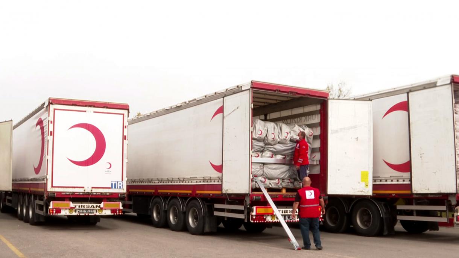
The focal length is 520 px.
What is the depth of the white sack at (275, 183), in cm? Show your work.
Endpoints: (268, 183), (281, 184)
Real size ~ 32.5 cm
Apparent size = sqrt((281 - 268)**2 + (184 - 183)**2) = 13 px
Depth = focal length * real size / apparent size = 520 * 32.5 / 13 = 1300.0 cm
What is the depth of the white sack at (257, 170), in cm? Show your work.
Endpoints: (257, 162), (257, 176)
Real size ~ 33.6 cm
Apparent size = 176 - 162 = 14 px
Depth = focal length * real size / apparent size = 520 * 33.6 / 14 = 1248.0 cm
